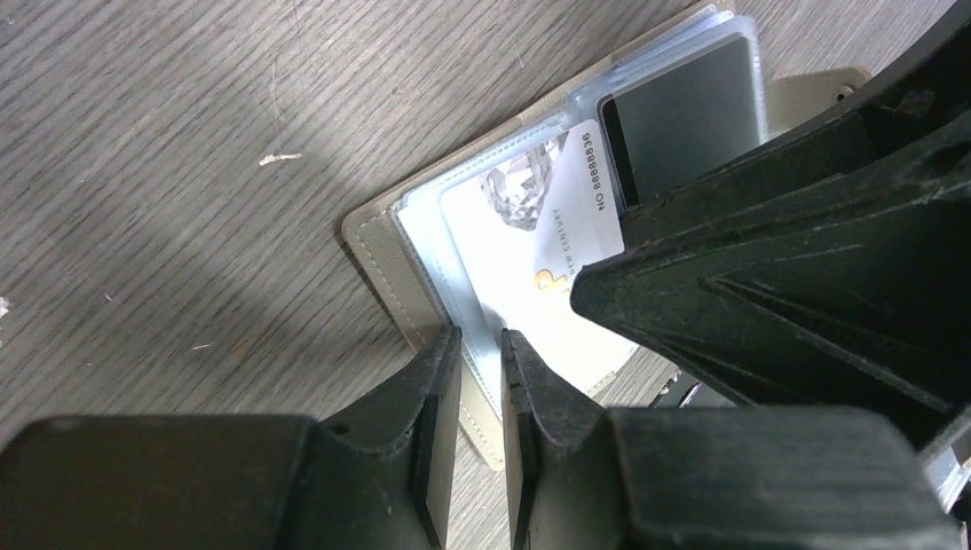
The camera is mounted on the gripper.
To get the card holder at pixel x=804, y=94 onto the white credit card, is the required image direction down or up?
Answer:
down
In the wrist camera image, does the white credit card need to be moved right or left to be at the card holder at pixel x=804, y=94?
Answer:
right
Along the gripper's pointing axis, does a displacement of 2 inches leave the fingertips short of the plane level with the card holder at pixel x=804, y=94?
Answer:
yes
